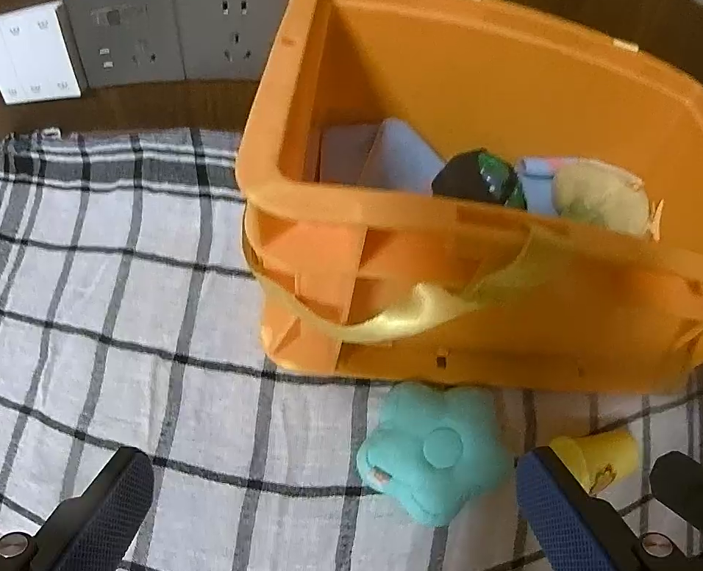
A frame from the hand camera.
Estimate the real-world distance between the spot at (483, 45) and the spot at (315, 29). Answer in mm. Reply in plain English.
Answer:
The direct distance between the spot at (483, 45) and the spot at (315, 29) works out to 125 mm.
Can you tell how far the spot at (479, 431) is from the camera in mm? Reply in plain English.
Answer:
Relative to the camera, the spot at (479, 431) sits at a depth of 226 mm.
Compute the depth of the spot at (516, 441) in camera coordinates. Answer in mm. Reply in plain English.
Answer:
The spot at (516, 441) is at a depth of 241 mm.
